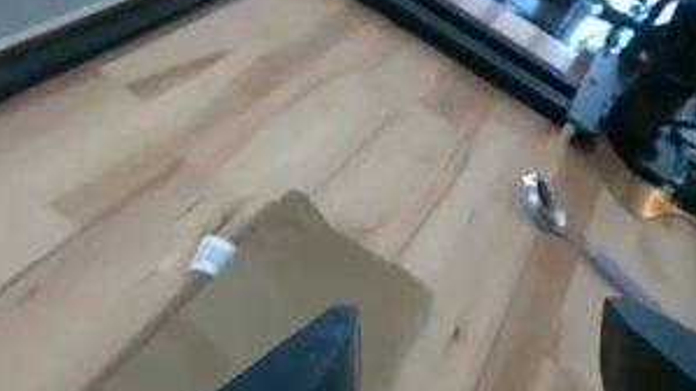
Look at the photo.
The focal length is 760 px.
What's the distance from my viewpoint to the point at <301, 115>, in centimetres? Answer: about 56.1cm
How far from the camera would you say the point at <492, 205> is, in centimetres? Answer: about 57.2cm
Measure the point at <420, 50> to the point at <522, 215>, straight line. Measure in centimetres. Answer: about 21.3cm
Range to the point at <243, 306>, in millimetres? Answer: about 393mm
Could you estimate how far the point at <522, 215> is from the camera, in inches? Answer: about 22.7in
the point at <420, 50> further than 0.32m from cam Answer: yep
